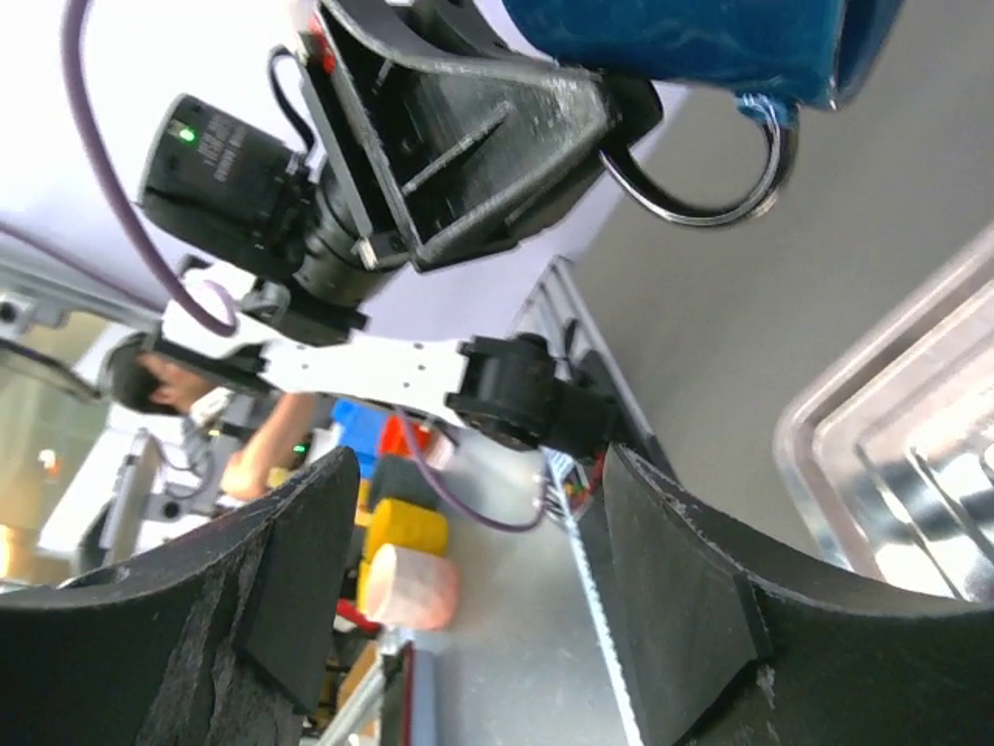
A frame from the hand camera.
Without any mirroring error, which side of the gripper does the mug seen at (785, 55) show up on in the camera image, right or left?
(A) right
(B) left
A

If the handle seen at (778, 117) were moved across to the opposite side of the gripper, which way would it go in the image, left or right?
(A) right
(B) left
B

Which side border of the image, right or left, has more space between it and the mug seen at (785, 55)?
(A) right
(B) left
B

